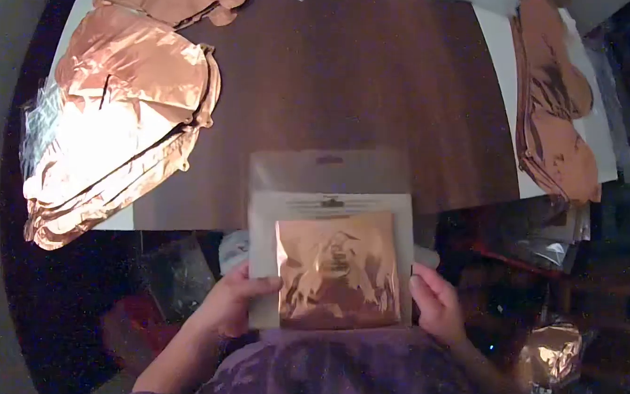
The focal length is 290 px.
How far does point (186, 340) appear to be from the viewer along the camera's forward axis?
0.290 metres

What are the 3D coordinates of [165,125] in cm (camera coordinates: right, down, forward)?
(-20.2, -9.2, 34.3)

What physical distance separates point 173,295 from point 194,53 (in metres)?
0.328

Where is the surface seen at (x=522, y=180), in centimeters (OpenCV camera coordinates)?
(31.4, -1.7, 35.5)

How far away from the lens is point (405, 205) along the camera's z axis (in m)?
0.341

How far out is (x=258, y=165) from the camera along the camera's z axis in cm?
35.2

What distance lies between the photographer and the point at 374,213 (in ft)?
1.108

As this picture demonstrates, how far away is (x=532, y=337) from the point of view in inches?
25.79

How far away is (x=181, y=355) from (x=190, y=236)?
0.151m

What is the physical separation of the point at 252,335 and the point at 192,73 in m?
0.345

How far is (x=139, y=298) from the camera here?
0.305 m

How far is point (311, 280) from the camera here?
0.316 meters

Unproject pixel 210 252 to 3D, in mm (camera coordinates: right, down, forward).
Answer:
(-124, 68, 324)

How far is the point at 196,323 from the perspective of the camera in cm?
29.4

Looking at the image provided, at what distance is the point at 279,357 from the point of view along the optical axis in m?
0.278
